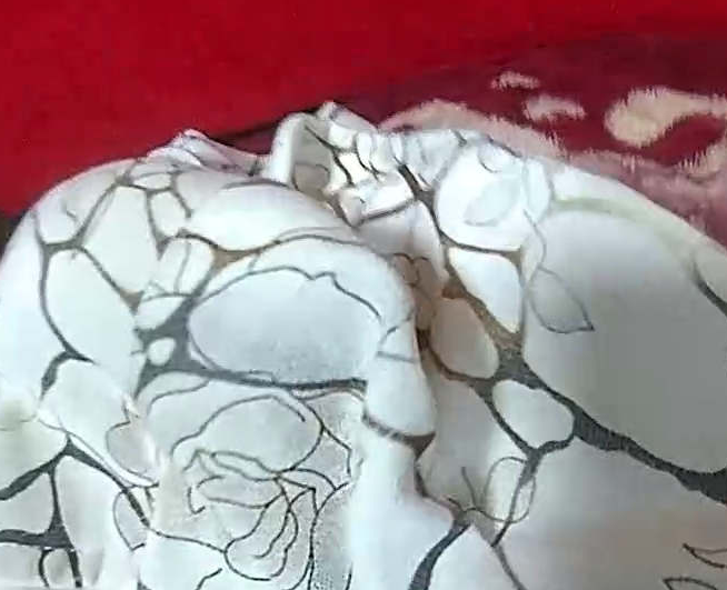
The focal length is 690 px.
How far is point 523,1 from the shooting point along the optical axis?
0.266 meters

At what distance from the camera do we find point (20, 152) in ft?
1.522

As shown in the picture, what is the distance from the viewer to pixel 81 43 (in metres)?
0.397

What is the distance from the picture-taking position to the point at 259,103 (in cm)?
36.0

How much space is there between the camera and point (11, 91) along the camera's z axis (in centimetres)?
44.1

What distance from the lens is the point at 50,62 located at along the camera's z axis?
41.6 centimetres

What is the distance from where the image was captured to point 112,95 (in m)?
0.402

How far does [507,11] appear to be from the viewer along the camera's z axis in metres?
0.272
